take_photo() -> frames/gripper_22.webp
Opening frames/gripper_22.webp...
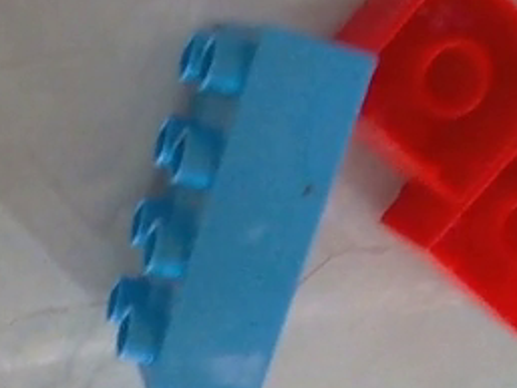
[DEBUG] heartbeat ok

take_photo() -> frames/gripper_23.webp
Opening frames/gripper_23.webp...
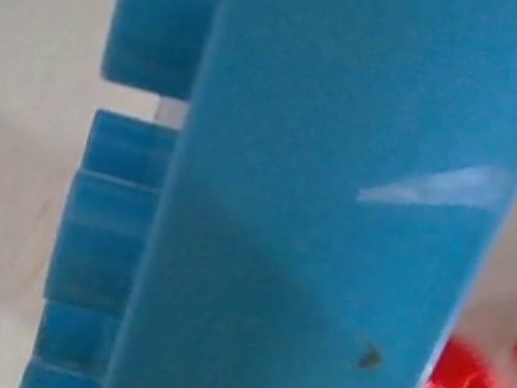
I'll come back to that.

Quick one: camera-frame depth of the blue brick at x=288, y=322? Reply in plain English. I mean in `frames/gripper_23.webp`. Looks like 5.4 cm.
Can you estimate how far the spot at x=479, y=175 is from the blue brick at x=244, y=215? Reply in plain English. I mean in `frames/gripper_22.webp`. Roughly 4.5 cm in a straight line.
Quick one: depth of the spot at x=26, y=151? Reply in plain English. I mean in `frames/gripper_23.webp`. Close to 20.5 cm.
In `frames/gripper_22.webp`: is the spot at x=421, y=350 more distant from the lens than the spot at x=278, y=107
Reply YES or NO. YES.
